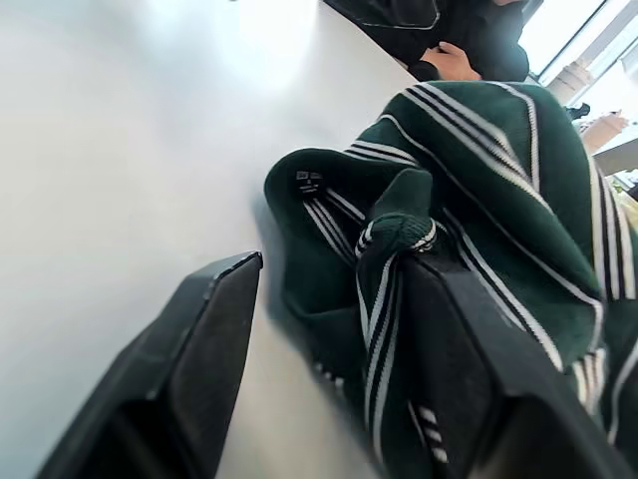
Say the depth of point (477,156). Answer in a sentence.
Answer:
It's about 104 millimeters away.
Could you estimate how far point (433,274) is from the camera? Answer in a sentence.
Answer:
The camera is 75 millimeters from point (433,274).
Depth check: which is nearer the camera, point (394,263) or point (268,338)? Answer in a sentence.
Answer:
Point (394,263) is in front.
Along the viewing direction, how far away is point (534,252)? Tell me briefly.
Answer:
98 millimeters from the camera.
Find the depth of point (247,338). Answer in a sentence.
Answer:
Its depth is about 88 millimeters.
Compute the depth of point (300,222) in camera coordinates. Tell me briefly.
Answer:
Somewhere near 148 millimeters.
